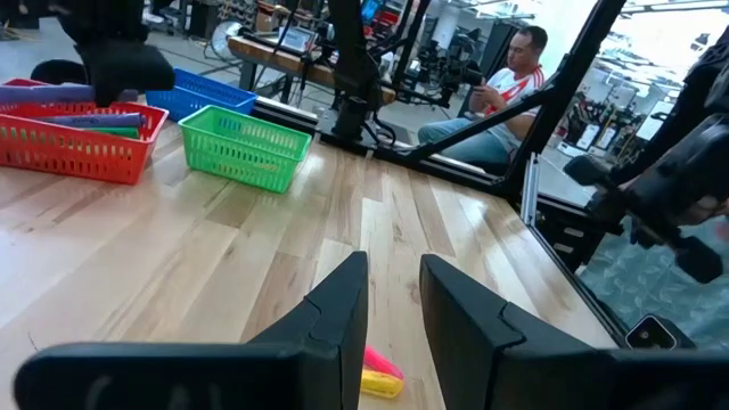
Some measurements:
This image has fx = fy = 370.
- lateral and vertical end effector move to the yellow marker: Left by 0.0 centimeters / down by 15.6 centimeters
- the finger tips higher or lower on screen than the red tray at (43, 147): Lower
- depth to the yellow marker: 26.8 centimeters
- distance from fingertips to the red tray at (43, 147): 40.6 centimeters
